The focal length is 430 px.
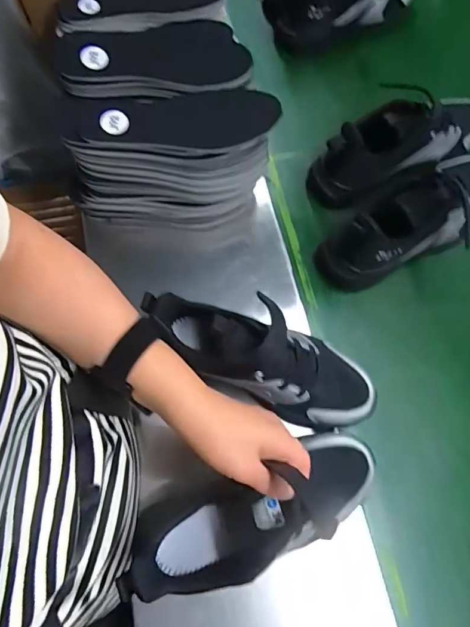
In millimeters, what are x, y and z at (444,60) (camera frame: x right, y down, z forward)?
(320, -394, 667)

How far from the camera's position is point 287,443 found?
330 millimetres

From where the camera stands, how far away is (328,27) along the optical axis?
0.62 metres

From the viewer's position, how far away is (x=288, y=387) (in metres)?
0.41

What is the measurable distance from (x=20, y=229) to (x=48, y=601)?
234mm

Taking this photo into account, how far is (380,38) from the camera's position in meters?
0.67

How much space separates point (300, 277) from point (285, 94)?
0.41 meters

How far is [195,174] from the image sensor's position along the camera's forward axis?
442mm

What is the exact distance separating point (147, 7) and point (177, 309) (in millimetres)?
370

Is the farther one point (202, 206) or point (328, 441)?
point (202, 206)

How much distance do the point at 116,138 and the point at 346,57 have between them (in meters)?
0.45

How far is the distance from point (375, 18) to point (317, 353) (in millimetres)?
526

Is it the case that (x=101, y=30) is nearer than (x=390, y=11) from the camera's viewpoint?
Yes

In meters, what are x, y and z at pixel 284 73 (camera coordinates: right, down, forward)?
(0.081, -0.409, 0.716)

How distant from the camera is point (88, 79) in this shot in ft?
1.42

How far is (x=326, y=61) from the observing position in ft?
2.22

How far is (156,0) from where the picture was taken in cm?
48.9

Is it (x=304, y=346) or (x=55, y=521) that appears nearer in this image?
(x=55, y=521)

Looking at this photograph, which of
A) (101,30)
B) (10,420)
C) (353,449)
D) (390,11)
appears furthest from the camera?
(390,11)

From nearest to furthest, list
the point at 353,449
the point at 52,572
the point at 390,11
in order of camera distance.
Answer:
the point at 52,572 → the point at 353,449 → the point at 390,11

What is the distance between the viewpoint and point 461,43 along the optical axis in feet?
2.15

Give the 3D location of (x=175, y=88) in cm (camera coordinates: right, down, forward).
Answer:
(-6.5, -24.2, 44.4)

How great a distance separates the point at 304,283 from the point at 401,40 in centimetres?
44.4
